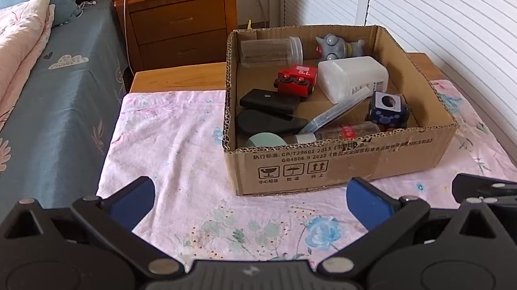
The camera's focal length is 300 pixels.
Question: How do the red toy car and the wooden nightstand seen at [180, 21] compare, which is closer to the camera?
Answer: The red toy car is closer.

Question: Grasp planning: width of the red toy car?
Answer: It measures about 52 mm.

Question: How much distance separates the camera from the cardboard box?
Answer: Roughly 279 mm from the viewpoint.

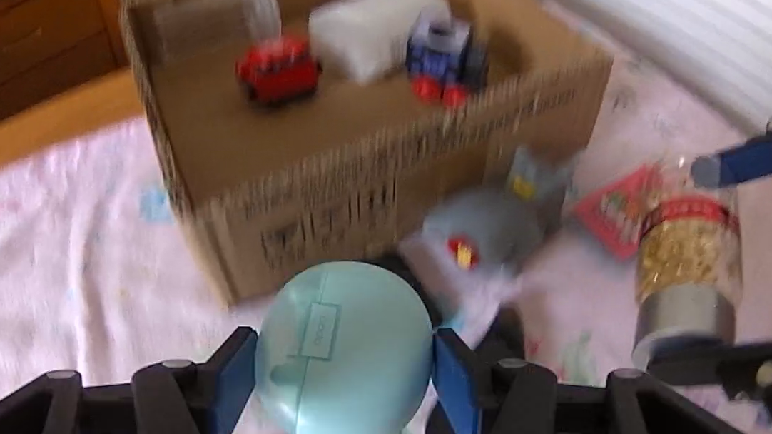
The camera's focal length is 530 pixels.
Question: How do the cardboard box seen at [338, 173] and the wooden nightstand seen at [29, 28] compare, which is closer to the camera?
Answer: The cardboard box is closer.

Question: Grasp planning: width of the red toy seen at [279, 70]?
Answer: It measures about 51 mm.

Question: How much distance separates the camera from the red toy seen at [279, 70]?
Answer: Roughly 323 mm from the viewpoint.

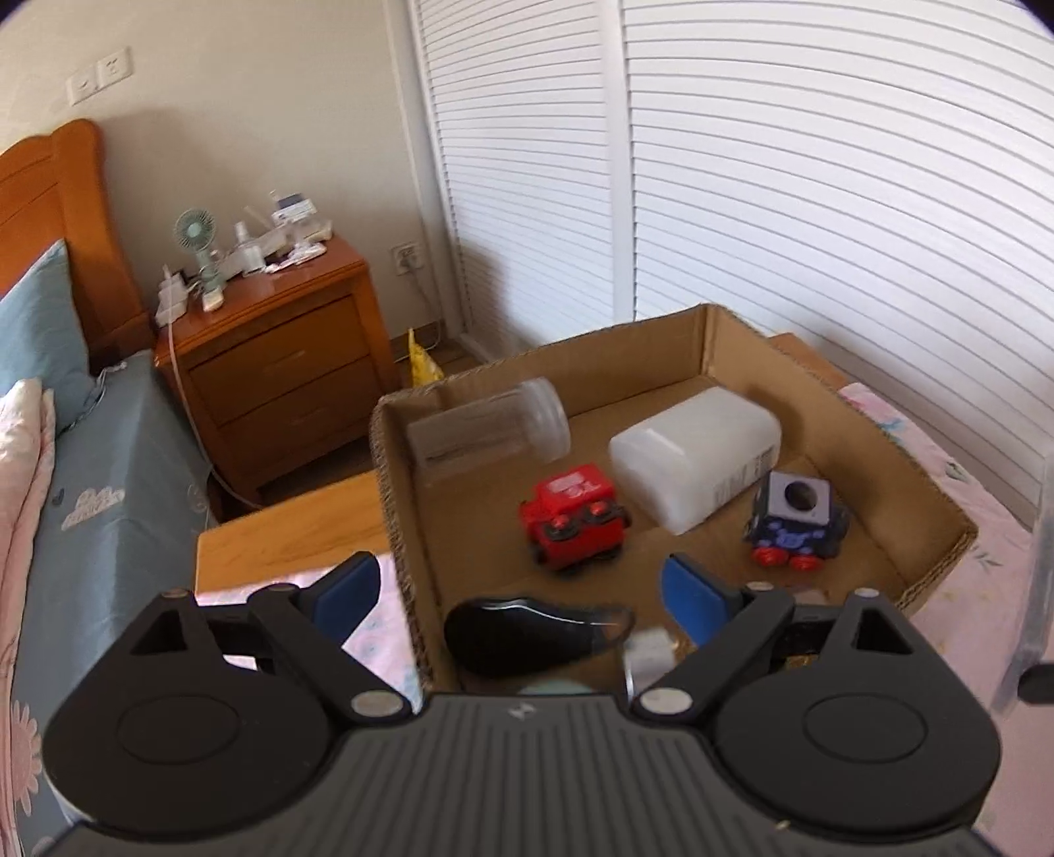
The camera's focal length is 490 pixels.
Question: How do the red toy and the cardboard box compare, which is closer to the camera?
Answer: The red toy is closer.

